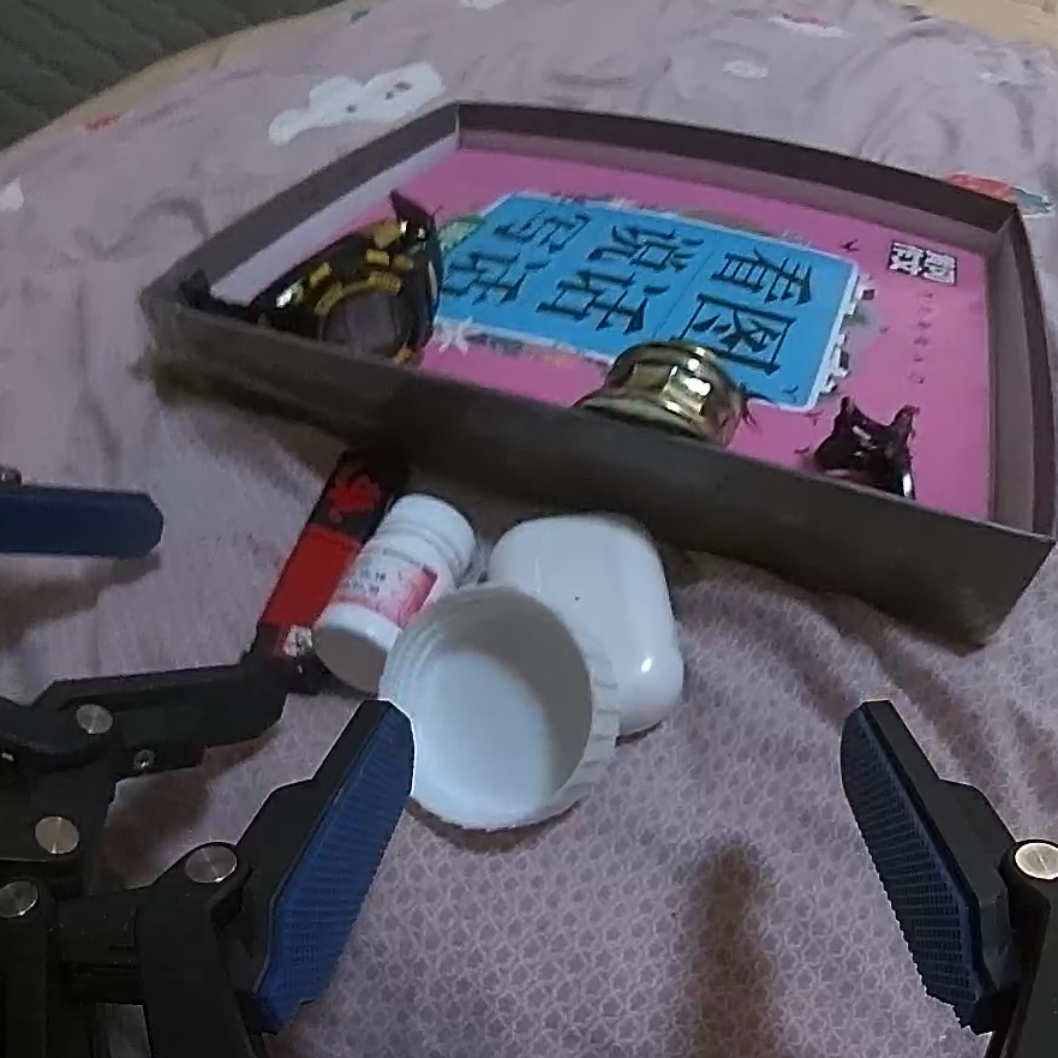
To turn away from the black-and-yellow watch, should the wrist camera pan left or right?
right
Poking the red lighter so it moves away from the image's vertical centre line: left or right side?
right
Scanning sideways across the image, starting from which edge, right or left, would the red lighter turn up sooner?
left
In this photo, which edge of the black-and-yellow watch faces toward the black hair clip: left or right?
right
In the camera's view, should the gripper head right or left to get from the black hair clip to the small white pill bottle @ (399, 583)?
left
